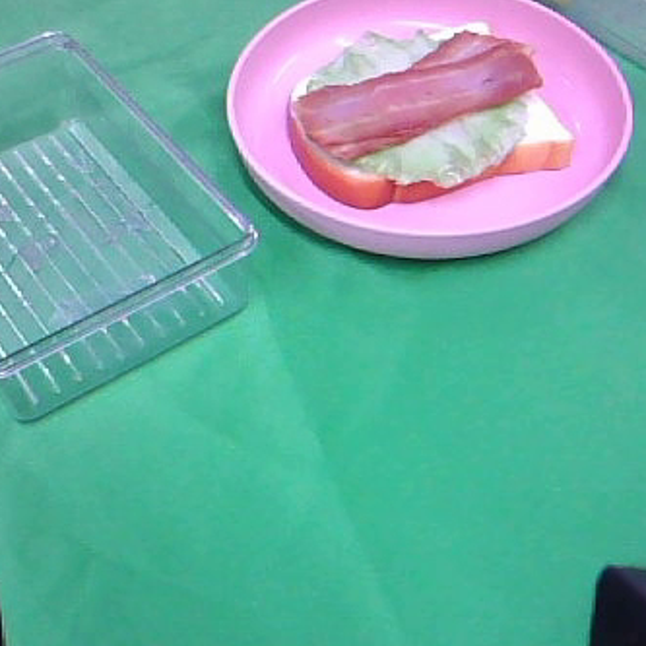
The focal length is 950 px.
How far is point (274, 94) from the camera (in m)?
0.536
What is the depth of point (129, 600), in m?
0.374
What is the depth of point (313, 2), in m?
0.551
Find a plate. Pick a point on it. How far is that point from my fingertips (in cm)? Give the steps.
Where the fingertips would meet: pixel (292, 639), depth ≈ 12.1 cm
Plate: pixel (493, 216), depth ≈ 48.9 cm
Ahead = object depth - fingertip depth = 48.9 - 12.1 = 36.8 cm
Right of the fingertips ≈ 10.3 cm
Down from the fingertips ≈ -12.0 cm
Distance = √(ahead² + right² + down²) = √(36.8² + 10.3² + (-12.0)²) = 40.1 cm
